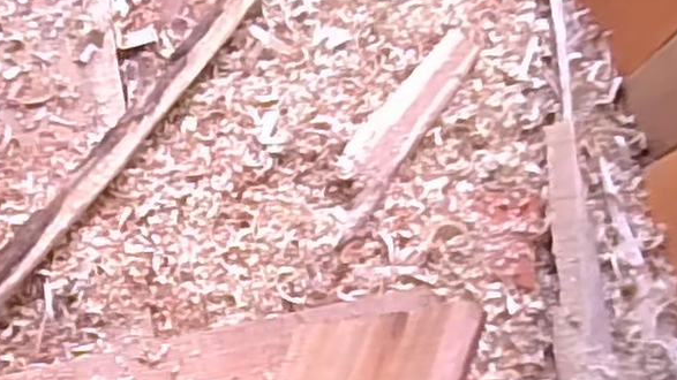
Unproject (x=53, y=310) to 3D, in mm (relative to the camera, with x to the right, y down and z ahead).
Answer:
(-177, 75, 493)

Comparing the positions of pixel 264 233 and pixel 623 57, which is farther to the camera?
pixel 623 57

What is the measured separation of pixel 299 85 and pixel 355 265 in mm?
133

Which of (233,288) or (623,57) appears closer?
(233,288)

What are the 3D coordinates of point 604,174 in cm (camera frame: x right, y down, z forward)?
(17.2, -1.0, 56.7)

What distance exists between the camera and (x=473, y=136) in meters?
0.571

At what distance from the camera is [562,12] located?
1.962 feet

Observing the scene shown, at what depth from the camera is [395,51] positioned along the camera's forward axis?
0.588 meters

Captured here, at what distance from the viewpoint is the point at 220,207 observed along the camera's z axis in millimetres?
536

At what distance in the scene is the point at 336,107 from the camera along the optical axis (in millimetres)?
570

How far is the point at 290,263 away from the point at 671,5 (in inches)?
11.11

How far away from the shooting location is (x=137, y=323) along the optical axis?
50.4 cm

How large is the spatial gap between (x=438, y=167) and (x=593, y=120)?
11.3cm

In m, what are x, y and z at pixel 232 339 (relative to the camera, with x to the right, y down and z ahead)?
(-0.044, 0.061, 0.332)

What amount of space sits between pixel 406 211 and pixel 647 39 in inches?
7.47

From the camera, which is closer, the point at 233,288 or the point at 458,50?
the point at 233,288

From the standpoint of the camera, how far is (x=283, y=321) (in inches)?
13.28

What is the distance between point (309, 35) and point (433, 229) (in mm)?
165

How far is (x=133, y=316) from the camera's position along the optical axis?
505 millimetres

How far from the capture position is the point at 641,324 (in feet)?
1.750

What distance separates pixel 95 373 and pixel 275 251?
221mm
